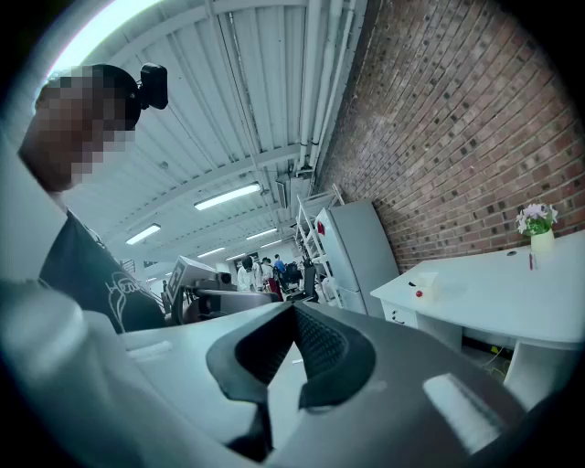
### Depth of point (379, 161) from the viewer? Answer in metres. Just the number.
1.067

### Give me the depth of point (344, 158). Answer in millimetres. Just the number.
1592

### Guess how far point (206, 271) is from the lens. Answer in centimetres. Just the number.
18.9

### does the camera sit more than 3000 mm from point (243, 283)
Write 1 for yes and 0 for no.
0

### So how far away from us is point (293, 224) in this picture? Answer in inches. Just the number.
151.8

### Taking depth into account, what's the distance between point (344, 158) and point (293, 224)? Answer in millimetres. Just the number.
2453

